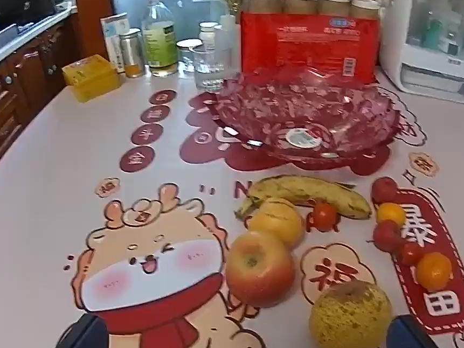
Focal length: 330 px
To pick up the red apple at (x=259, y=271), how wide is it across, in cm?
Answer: about 6.2 centimeters
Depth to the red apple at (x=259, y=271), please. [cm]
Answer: about 28.4 centimeters
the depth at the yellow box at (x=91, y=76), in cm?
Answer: about 61.7 centimeters
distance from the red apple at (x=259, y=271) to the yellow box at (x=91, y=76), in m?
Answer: about 0.602 meters
